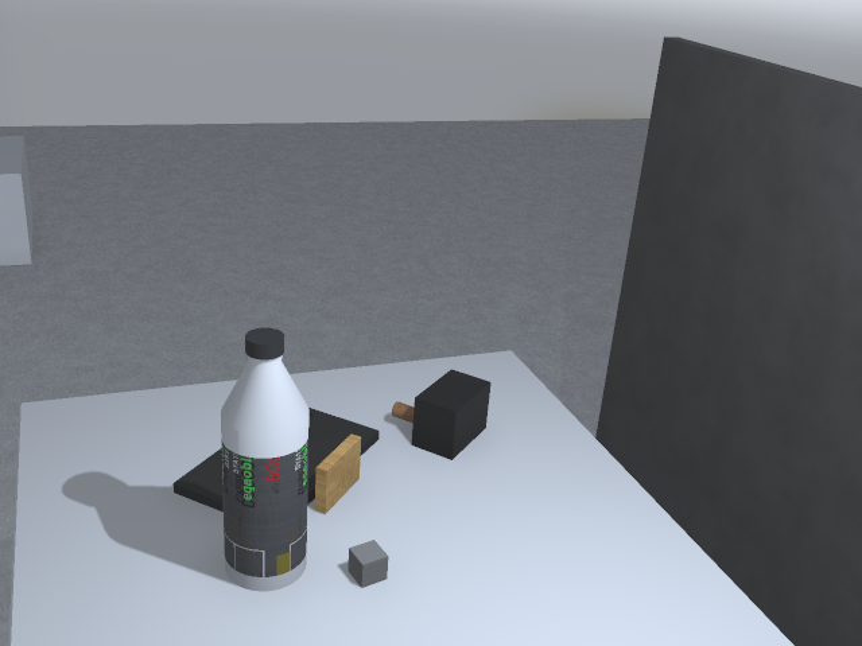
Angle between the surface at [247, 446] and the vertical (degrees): 0
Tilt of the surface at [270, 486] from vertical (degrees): 0
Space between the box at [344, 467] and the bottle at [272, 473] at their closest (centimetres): 5.1
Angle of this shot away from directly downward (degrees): 65
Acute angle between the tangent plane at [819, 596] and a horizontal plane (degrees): 90
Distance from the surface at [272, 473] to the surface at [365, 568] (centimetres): 12.5
